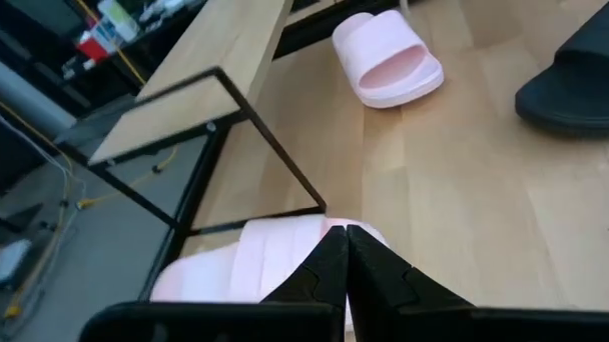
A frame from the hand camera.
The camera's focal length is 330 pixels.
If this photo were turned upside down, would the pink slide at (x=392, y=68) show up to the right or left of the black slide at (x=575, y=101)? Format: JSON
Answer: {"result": "right"}
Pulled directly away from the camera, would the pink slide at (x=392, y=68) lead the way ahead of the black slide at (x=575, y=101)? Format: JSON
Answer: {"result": "yes"}
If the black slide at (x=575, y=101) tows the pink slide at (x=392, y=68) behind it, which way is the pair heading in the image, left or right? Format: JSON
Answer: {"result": "right"}
